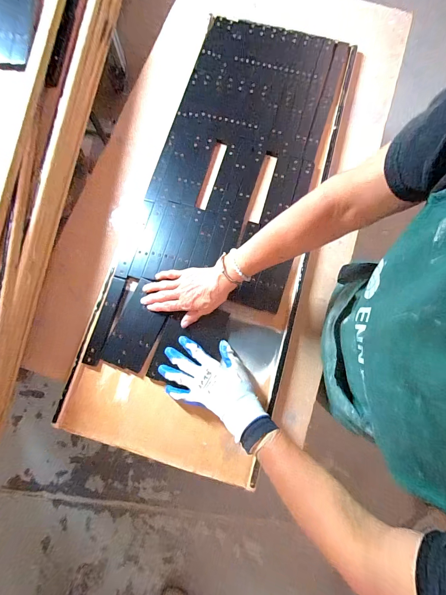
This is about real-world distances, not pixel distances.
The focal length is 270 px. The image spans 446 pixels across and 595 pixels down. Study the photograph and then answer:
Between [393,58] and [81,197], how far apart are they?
3.018 ft

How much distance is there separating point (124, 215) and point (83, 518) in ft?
4.671

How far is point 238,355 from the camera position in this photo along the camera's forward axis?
0.564 m

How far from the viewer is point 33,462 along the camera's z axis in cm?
132.6

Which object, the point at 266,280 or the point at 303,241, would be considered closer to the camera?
the point at 303,241

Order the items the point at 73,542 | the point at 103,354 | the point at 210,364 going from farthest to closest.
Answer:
the point at 73,542, the point at 103,354, the point at 210,364

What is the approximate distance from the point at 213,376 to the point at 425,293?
1.162ft

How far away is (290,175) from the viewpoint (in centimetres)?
64.2

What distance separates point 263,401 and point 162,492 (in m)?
1.076

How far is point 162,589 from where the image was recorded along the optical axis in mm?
1210

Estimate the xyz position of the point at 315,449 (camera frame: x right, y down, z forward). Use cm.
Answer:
(45.4, 74.4, 133.6)

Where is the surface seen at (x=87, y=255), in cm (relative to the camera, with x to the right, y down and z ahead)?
(-37.4, -11.6, 75.7)

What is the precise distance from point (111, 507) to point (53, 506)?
269mm

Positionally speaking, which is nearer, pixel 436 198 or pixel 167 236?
pixel 436 198

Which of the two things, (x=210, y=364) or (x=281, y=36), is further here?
(x=281, y=36)

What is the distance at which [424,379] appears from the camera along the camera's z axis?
0.204 m

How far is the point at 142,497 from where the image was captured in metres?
1.250

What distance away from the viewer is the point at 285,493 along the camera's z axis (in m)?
0.370

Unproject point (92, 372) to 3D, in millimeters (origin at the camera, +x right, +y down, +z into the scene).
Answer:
(-266, 152, 555)

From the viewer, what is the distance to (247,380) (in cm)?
48.8

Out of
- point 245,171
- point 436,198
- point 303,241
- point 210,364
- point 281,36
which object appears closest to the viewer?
point 436,198

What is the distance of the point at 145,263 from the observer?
602mm

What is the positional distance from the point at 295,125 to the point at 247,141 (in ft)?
0.414
